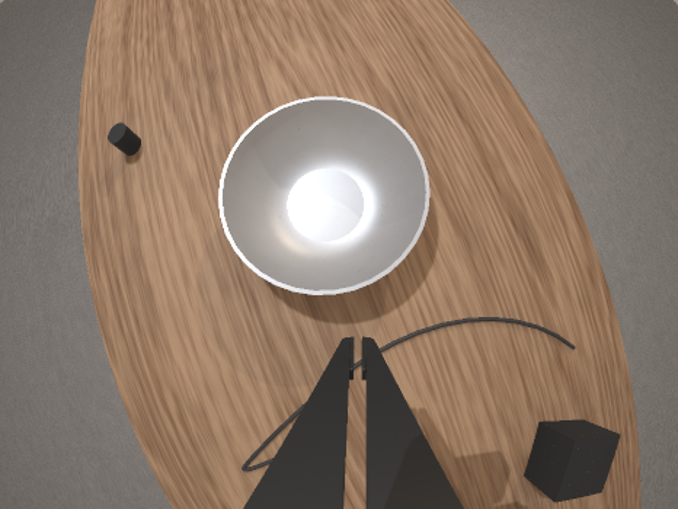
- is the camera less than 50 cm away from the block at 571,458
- yes
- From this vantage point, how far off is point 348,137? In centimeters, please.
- approximately 27.0 cm
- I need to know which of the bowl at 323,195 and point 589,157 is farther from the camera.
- point 589,157
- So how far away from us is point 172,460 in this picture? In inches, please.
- approximately 9.7 in
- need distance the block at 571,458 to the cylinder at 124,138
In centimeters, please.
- approximately 49.4 cm
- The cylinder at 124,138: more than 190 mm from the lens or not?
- yes
